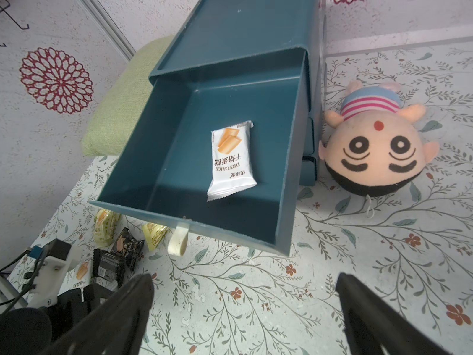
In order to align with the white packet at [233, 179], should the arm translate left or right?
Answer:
The answer is left.
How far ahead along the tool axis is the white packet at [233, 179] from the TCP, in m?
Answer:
0.114m along the approach axis.
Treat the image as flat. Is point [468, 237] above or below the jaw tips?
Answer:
In the image, point [468, 237] is above the jaw tips.
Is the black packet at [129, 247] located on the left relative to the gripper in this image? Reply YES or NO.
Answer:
YES.
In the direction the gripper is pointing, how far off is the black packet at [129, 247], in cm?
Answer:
Roughly 22.6cm.
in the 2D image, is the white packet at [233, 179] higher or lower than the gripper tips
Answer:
In the 2D image, the white packet at [233, 179] appears higher than the gripper tips.
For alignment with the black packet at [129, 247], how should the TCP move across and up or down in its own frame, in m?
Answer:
You'd move 0.230m left and 0.208m down.
